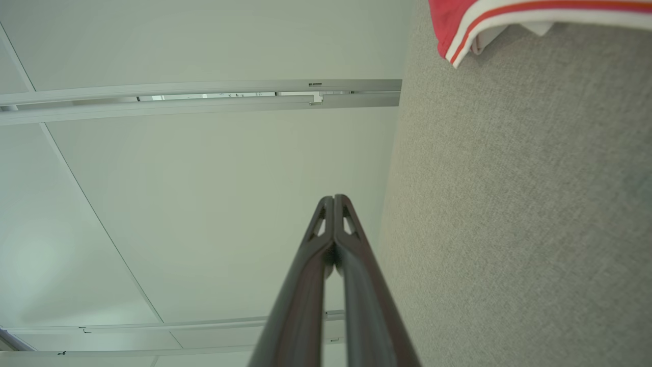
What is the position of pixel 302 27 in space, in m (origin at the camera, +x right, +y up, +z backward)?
(-0.053, 0.353, -0.566)

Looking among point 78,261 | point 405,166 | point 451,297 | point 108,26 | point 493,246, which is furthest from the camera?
point 78,261

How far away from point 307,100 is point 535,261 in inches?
22.73

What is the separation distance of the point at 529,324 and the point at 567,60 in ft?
0.50

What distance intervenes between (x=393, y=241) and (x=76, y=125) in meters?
0.82

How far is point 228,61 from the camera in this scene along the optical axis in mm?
584

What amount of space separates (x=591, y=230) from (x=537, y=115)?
6.5 centimetres

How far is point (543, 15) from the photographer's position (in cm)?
10.0

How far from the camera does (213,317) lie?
1.01 meters

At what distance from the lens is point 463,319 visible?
0.22 m

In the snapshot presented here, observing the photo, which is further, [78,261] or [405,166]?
[78,261]

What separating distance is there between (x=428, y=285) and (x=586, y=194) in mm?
199

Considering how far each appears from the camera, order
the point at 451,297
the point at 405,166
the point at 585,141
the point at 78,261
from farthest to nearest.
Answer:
the point at 78,261 → the point at 405,166 → the point at 451,297 → the point at 585,141

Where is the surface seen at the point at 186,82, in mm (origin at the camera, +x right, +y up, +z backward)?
(-337, 241, -598)

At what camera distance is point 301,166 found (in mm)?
719

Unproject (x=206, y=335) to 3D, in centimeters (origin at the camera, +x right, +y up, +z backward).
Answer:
(-51.6, -66.3, -106.3)

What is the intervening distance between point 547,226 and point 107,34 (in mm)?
812

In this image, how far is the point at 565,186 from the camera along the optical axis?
0.12 meters

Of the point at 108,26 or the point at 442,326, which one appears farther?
the point at 108,26

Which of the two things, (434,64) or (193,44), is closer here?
(434,64)

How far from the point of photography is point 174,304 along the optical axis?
963 millimetres

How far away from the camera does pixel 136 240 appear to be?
80.6 centimetres

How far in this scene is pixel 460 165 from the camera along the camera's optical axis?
0.687 ft
